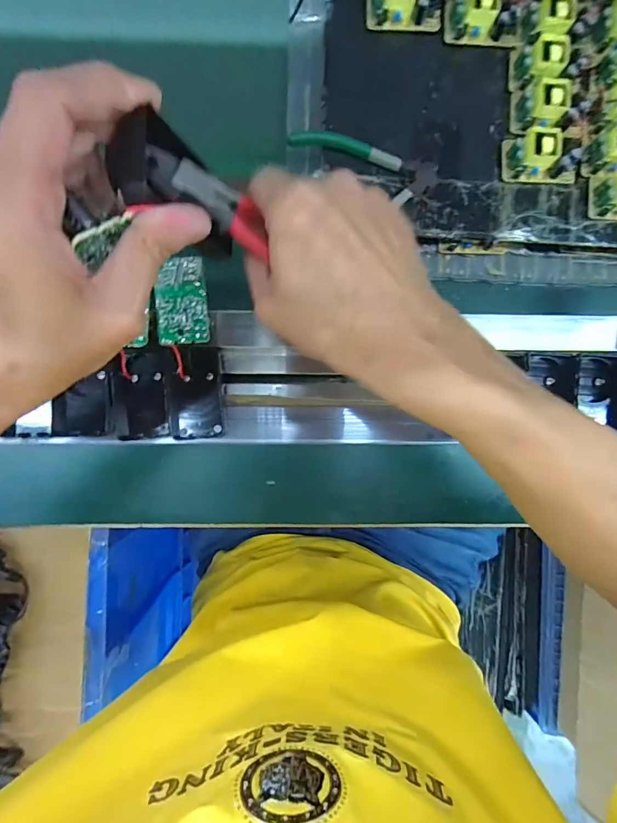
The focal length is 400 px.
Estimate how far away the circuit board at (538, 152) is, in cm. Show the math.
Endpoints: (500, 165), (575, 165)
Real size ≈ 6.5 cm
Size in the image = 575 − 500 = 75 px
Depth = focal length × real size ÷ size in the image = 400 × 6.5 ÷ 75 = 34.7 cm
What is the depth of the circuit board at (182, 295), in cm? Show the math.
Endpoints: (177, 256), (185, 345)
Real size ≈ 6.7 cm
Size in the image = √((185 − 177)² + (345 − 256)²) = 89 px
Depth = focal length × real size ÷ size in the image = 400 × 6.7 ÷ 89 = 30.1 cm
